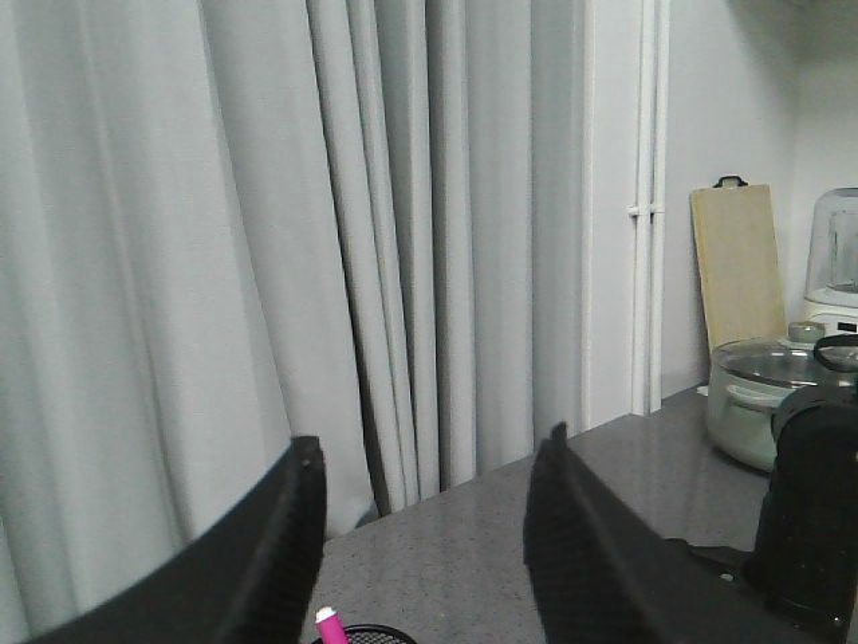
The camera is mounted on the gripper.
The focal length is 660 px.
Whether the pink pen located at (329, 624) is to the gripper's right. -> No
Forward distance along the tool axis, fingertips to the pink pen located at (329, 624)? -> ~20.2 cm
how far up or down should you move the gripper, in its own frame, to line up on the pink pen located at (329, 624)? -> Down: 24.6 cm
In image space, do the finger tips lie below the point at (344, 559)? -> No
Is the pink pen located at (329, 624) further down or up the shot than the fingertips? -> Down
